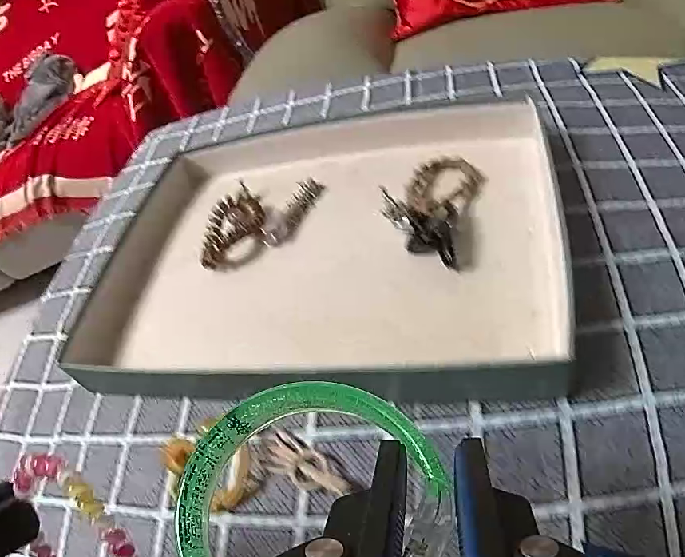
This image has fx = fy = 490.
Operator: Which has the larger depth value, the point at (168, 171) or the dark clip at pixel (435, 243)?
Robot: The point at (168, 171) is further away.
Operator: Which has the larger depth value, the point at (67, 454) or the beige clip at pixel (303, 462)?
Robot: The point at (67, 454) is further away.
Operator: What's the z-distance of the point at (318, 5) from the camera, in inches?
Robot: It's roughly 57.7 inches from the lens.
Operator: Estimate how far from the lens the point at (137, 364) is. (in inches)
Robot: Around 11.4 inches.
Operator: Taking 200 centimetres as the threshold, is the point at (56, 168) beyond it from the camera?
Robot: Nope
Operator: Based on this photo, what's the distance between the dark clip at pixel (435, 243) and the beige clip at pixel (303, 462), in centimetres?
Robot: Close to 13.4 centimetres.
